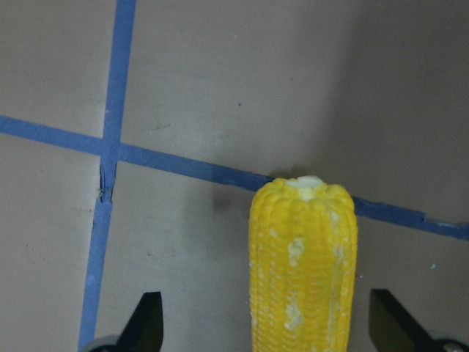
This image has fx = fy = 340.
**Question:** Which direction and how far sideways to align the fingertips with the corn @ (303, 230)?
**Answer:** right: 15 mm

